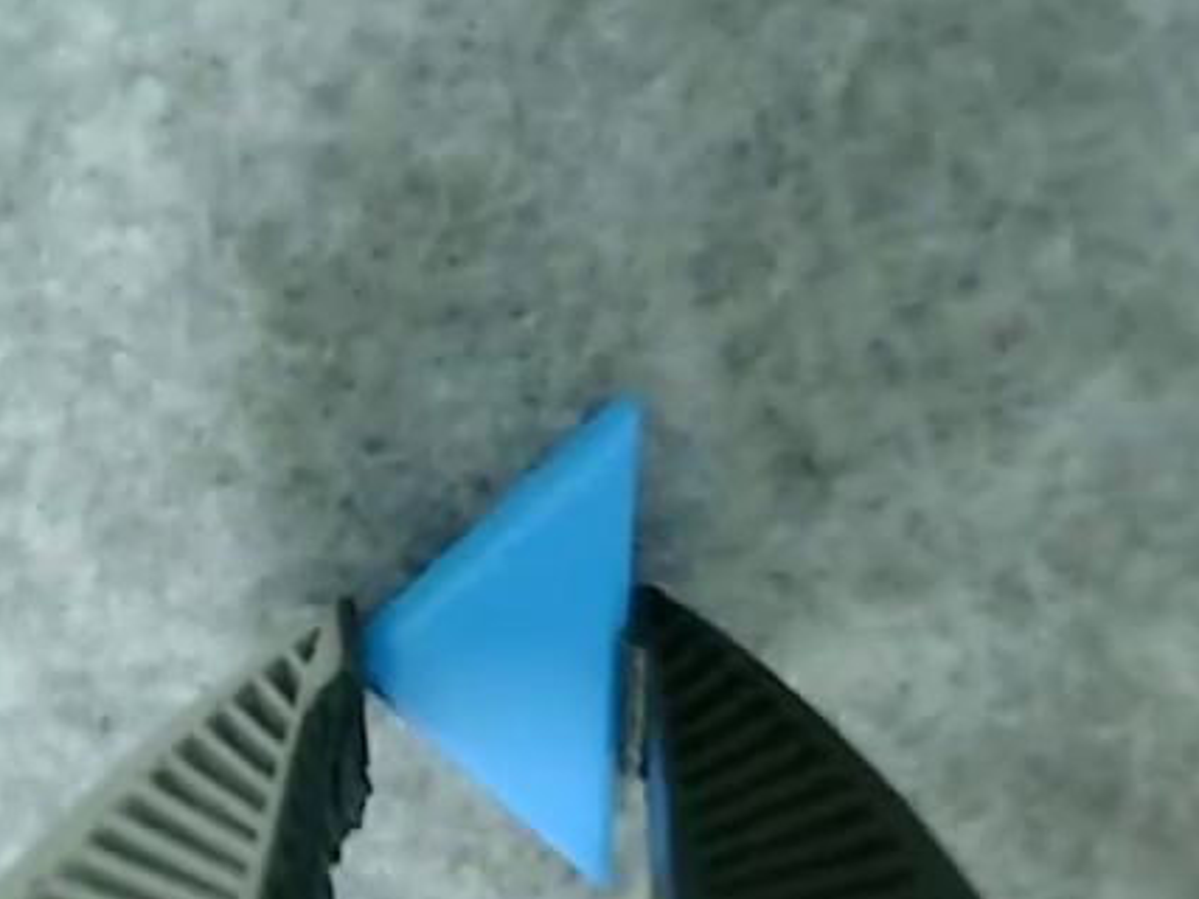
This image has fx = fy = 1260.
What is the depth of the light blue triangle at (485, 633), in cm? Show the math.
True size ≈ 2.4 cm
Edges: (368, 624), (625, 644)
Size in pixels = √((625 - 368)² + (644 - 624)²) = 258 px
Depth = focal length × true size / size in pixels = 1260 × 2.4 / 258 = 11.7 cm
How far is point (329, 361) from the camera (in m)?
0.119
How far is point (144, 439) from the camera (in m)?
0.121
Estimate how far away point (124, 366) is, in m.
0.119
